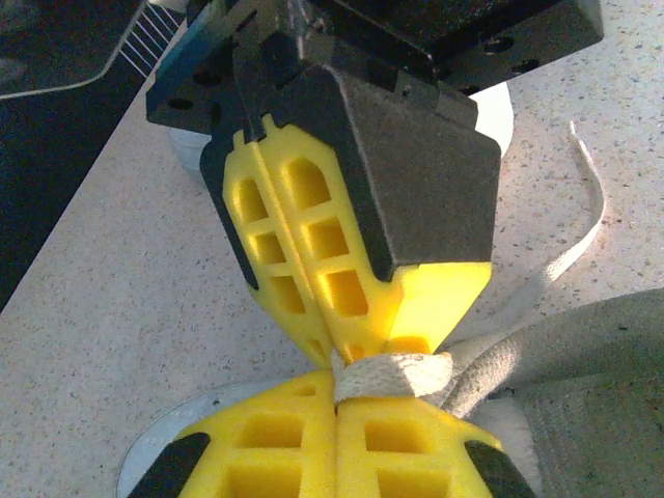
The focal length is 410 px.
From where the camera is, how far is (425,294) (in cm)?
7.6

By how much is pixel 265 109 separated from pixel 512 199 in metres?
0.194

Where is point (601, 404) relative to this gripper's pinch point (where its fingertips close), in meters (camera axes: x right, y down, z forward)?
(0.105, 0.027, 0.065)

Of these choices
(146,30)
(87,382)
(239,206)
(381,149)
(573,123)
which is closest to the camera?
(381,149)

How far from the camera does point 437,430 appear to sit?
67mm

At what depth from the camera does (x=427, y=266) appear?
2.96 inches

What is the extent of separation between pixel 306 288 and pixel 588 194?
7.67 inches

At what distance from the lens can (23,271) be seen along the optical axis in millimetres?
437

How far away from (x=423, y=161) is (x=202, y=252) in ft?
0.912

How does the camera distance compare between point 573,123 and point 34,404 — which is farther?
point 34,404

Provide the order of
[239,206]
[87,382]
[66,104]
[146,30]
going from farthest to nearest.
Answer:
[146,30]
[66,104]
[87,382]
[239,206]

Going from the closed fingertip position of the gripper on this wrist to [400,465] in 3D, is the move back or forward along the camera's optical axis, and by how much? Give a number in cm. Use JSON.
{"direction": "back", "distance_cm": 3.5}

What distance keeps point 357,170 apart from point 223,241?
270mm

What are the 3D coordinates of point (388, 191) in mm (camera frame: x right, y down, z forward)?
(10, -10, 70)

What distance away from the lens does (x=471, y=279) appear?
0.282 feet

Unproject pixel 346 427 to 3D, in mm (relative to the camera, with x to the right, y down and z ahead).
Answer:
(2, 30, 67)

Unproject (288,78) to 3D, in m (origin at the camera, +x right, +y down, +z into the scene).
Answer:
(-0.008, -0.031, 0.073)

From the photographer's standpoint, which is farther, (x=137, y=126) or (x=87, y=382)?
(x=137, y=126)

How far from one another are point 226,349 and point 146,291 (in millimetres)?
111

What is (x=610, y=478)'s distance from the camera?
0.146 meters

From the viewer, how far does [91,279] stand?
376 mm

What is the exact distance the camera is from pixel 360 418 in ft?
0.230

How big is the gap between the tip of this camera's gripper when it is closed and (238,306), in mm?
200

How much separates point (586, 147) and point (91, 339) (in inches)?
15.14

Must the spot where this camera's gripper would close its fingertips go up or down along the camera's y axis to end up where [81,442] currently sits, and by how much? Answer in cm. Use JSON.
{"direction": "down", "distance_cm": 10.3}

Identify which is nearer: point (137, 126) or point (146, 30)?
point (137, 126)

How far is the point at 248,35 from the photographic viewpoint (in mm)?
79
